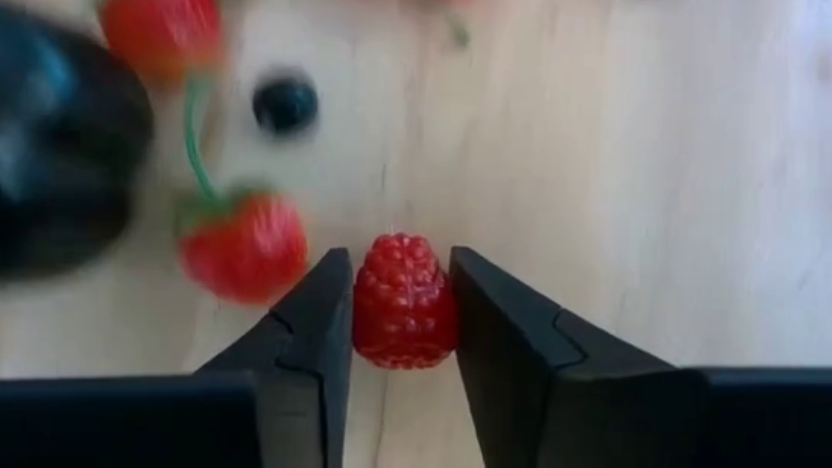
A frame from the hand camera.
how wide would u say the small dark blueberry at (284, 102) is
I need it in cm. Leave out the unit.
Answer: 1.5
If you measured from the camera, would the red raspberry at (403, 300) or the green stem at (195, 143) be closer?
Answer: red raspberry
What is the distance between the camera and the small dark blueberry at (284, 102) in cm? Leave out the unit.
Answer: 11.3
